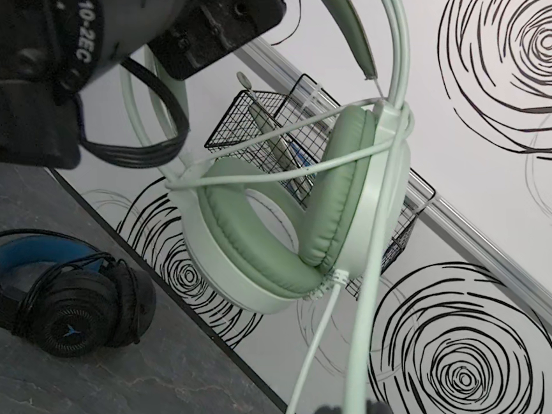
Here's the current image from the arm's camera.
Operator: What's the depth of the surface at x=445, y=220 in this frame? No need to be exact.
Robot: 59 centimeters.
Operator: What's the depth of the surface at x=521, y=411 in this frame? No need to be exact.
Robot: 62 centimeters.
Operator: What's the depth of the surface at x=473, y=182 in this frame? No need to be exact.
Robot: 59 centimeters.
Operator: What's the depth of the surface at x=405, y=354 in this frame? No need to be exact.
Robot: 69 centimeters.
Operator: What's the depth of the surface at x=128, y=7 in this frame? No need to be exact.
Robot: 13 centimeters.
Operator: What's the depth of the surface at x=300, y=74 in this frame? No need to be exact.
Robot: 65 centimeters.
